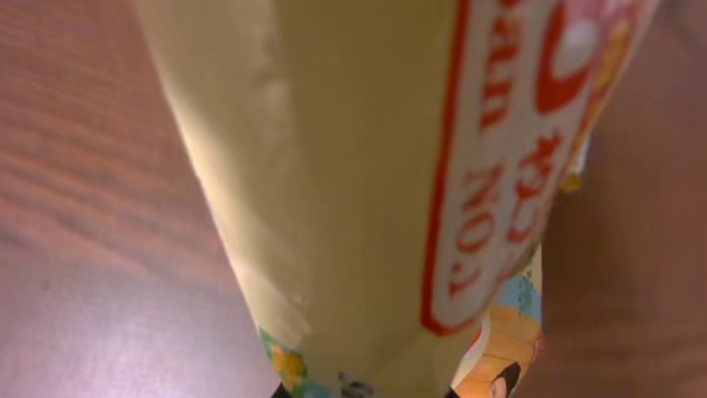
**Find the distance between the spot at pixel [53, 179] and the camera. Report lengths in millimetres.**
around 217mm

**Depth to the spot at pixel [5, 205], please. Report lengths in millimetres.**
around 213mm

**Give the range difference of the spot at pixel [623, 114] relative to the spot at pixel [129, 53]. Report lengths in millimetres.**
around 60mm

